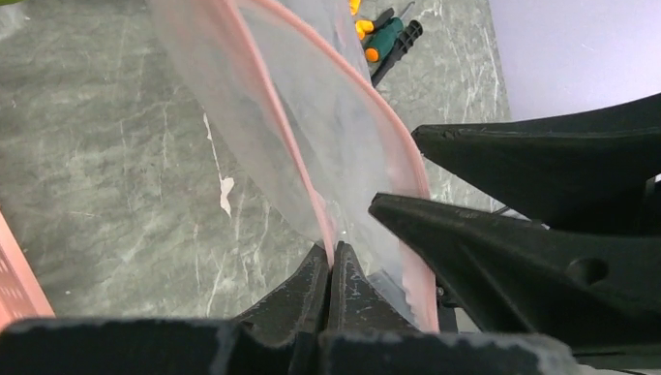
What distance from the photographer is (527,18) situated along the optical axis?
72.1cm

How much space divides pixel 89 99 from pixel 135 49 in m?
0.05

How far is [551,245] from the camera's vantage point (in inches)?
4.55

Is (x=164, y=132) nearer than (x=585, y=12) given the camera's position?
Yes

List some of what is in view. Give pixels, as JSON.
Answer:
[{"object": "zipper", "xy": [290, 138]}]

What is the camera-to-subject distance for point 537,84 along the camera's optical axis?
729 millimetres

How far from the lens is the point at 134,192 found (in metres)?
0.31

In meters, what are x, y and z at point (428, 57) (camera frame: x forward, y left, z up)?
(0.591, -0.139, 0.184)

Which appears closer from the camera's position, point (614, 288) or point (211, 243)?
point (614, 288)

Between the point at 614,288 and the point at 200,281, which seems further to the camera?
the point at 200,281

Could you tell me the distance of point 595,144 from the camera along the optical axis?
0.14 m

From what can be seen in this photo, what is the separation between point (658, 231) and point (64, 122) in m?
0.33

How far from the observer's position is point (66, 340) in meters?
0.03

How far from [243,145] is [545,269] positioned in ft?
0.94

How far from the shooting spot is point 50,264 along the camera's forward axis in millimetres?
271

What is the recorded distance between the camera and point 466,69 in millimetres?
664

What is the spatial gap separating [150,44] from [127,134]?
0.245 feet

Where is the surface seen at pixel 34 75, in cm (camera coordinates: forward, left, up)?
(27.9, 19.0, 7.2)
